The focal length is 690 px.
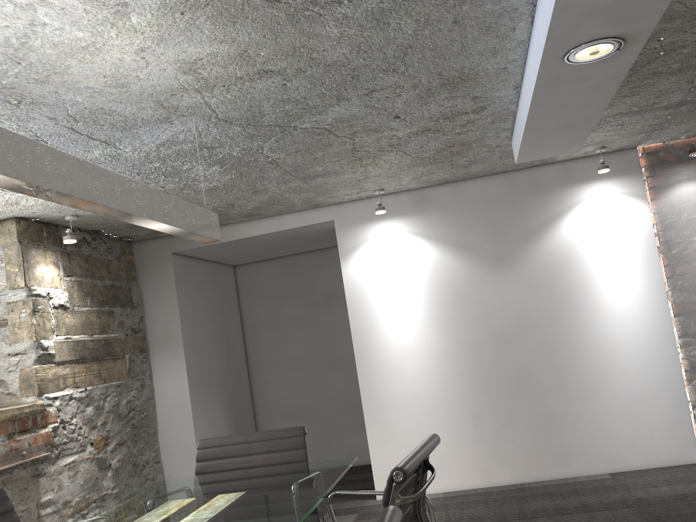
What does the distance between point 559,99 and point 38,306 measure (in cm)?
307

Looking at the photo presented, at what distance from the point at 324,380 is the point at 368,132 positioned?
3443 mm

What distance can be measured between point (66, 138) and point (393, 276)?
2638 millimetres

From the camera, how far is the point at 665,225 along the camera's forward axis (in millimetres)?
4343

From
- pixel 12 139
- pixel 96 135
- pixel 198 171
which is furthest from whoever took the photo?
pixel 198 171

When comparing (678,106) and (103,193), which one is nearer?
(103,193)

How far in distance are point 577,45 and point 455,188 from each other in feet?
8.57

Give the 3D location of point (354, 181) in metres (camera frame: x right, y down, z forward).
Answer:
(0.04, -0.52, 4.42)

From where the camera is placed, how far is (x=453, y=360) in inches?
189

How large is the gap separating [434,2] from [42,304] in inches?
119

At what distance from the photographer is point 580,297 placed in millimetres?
4685

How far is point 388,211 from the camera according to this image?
196 inches

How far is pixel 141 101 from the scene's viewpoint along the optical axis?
8.47ft

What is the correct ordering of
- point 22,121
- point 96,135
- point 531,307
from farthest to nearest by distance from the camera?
point 531,307 → point 96,135 → point 22,121

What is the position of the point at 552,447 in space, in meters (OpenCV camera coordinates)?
(1.40, 1.27, 4.64)

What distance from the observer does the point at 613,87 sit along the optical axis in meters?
2.83

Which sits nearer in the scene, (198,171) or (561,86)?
(561,86)

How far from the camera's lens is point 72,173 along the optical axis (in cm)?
179

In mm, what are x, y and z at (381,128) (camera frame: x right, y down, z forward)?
(168, -652, 3377)

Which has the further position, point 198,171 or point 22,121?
point 198,171

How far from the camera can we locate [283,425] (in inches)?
252

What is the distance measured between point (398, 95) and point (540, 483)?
2.94m

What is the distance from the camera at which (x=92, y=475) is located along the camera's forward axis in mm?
4223
